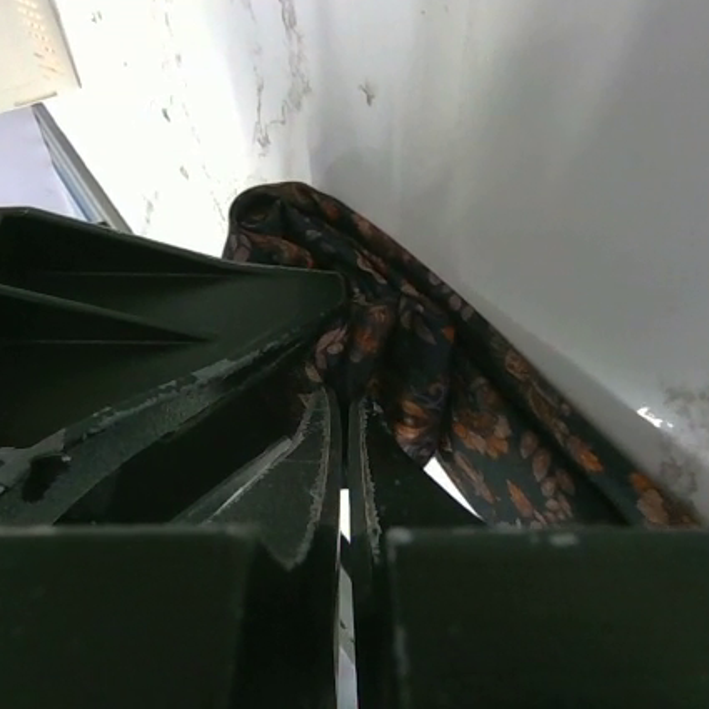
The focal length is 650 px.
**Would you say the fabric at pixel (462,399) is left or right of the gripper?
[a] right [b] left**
a

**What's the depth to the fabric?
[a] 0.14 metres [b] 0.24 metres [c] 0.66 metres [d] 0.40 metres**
a

